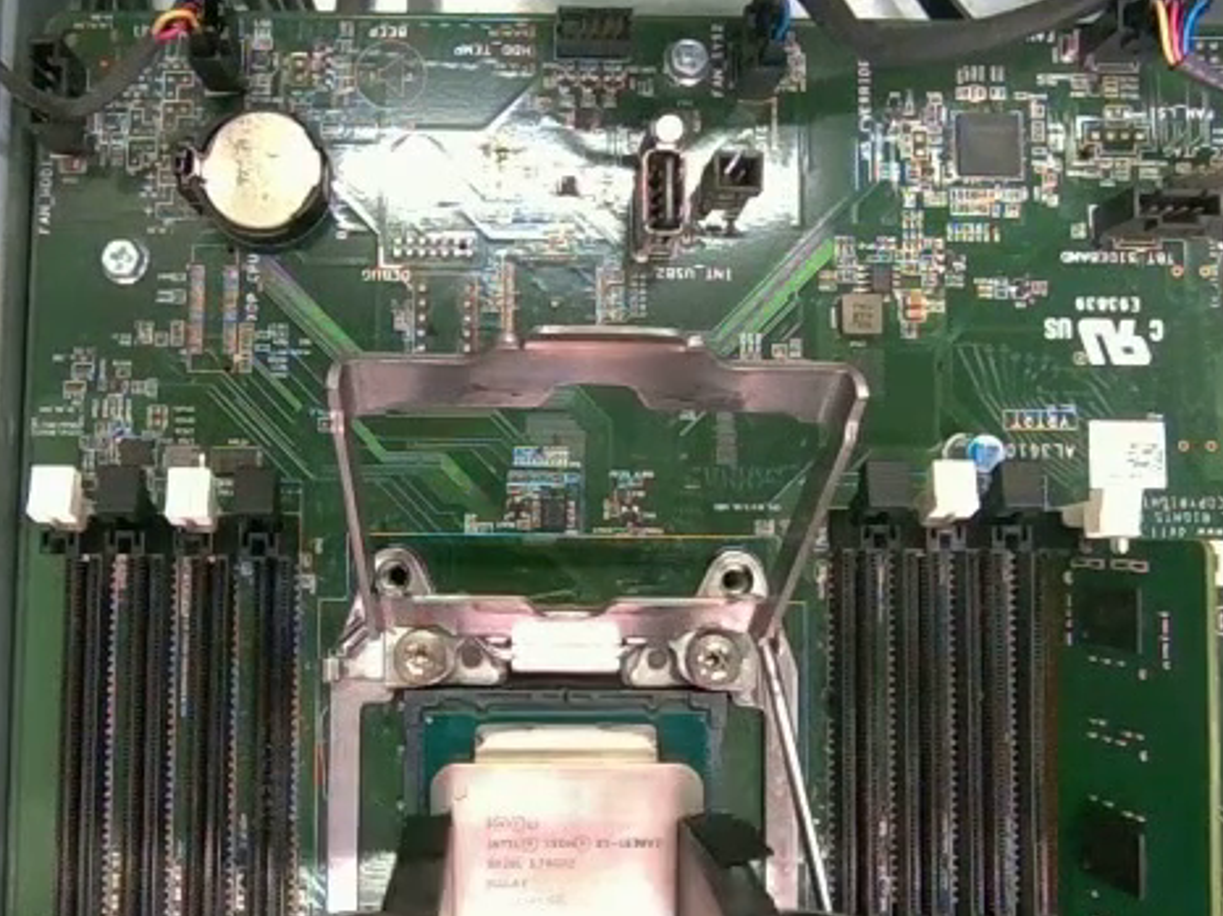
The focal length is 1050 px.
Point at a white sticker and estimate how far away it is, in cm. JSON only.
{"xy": [1127, 447], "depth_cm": 17.4}
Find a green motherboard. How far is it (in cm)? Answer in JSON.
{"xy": [1069, 253], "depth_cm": 17.6}
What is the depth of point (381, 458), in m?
0.173
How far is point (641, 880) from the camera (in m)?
0.158
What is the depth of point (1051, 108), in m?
0.178
